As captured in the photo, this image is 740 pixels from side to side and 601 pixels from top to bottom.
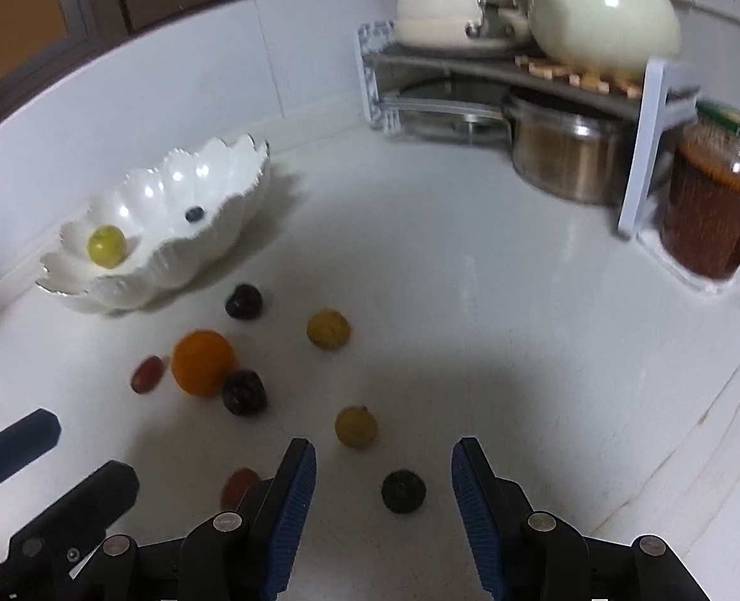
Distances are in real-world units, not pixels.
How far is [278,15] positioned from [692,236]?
21.67 inches

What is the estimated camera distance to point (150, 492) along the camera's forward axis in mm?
192

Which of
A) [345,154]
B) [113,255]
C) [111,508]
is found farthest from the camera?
[345,154]

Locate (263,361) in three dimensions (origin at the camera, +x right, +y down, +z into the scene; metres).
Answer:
(-0.073, 0.040, 0.256)

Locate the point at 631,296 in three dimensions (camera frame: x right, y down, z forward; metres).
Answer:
(0.199, -0.009, 0.250)

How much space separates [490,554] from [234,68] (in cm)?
57.8

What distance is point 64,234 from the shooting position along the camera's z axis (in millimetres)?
361

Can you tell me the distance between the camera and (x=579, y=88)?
0.251m

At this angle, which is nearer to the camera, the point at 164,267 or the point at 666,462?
the point at 666,462

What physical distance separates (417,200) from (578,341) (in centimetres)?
21.5

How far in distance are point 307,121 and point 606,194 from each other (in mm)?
419

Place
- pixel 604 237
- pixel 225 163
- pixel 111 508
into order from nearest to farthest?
pixel 111 508, pixel 604 237, pixel 225 163

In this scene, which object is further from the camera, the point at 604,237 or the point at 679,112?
the point at 604,237

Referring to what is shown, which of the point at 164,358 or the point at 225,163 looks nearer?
the point at 164,358

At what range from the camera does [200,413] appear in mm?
231

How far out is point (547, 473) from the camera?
171mm

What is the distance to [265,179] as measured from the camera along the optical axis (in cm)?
33.8

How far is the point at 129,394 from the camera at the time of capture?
9.94 inches

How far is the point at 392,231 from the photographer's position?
0.344 meters

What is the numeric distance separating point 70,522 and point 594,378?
0.263 meters

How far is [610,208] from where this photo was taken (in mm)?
338

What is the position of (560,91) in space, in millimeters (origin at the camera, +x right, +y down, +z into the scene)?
(155, -180, 265)

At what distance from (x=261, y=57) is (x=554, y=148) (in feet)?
1.317
